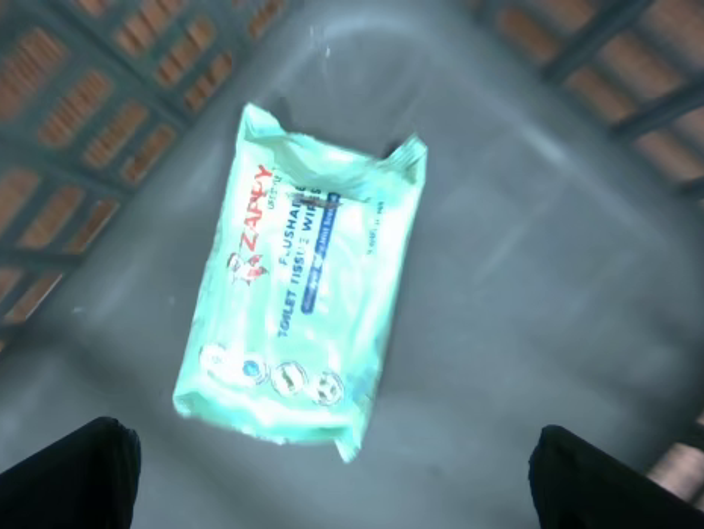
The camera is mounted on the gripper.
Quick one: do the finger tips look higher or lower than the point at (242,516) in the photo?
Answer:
Higher.
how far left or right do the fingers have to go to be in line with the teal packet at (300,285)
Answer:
Left by 11 millimeters.
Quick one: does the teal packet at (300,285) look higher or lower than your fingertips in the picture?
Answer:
Higher.
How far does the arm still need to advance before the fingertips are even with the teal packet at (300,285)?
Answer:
~101 millimeters.
